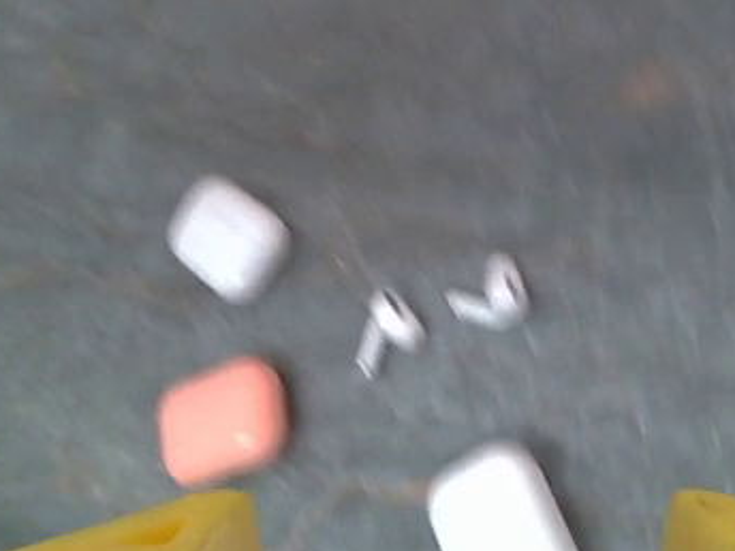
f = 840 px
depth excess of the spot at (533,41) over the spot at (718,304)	0.073 m
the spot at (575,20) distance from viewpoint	0.347 m
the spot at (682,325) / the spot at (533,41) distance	0.144 m
